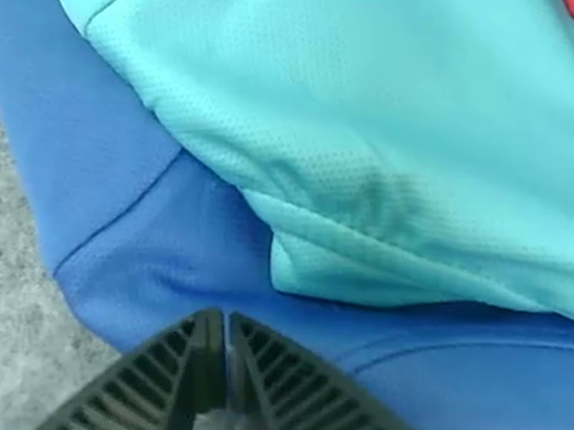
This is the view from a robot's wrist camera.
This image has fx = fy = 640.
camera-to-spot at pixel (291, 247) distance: 13 centimetres
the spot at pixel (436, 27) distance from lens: 13 centimetres
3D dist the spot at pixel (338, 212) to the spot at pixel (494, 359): 4 centimetres
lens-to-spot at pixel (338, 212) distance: 12 centimetres
